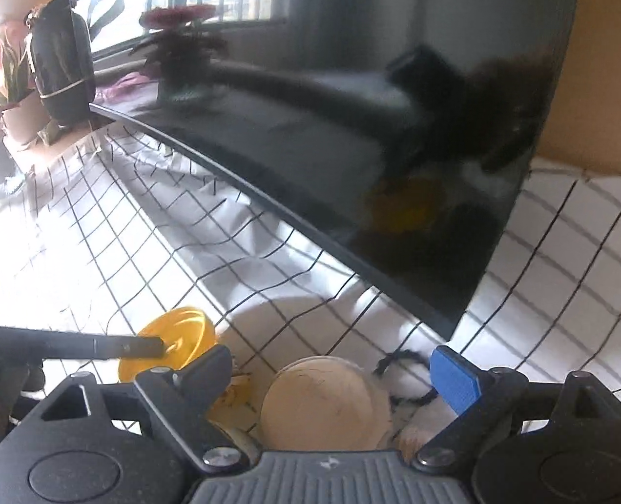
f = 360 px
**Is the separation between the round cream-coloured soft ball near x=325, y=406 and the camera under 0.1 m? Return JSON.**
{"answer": false}

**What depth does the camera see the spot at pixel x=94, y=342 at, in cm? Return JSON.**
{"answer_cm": 21.6}

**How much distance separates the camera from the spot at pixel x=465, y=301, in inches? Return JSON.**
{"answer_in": 8.0}

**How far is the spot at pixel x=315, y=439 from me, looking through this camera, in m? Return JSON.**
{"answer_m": 0.237}

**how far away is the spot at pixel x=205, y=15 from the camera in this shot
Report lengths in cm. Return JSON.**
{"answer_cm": 24.6}

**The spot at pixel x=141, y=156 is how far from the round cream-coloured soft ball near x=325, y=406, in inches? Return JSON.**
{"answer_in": 18.2}

